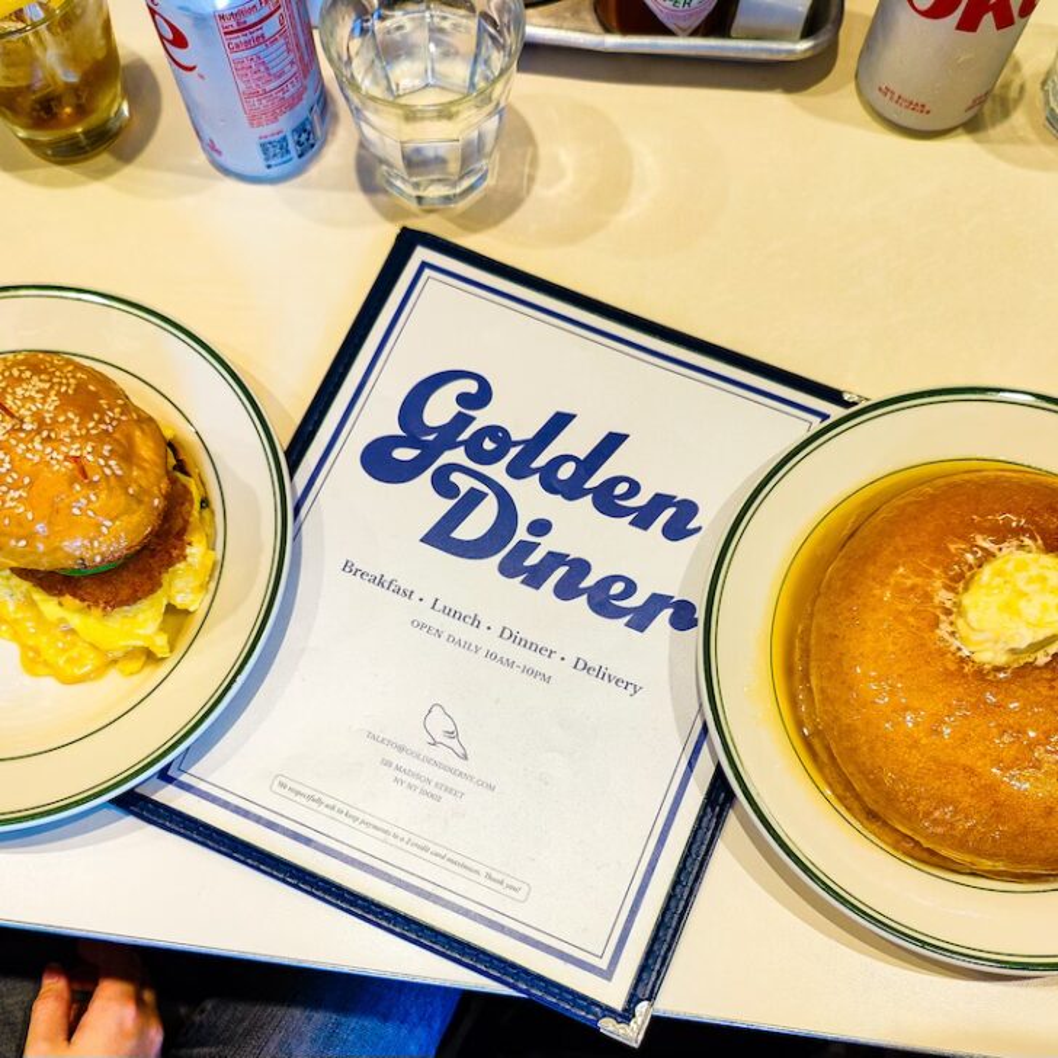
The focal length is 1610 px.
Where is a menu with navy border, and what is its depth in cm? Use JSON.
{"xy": [497, 632], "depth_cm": 73.5}
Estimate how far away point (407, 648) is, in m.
0.732
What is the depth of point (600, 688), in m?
0.725
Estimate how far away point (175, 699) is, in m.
0.693
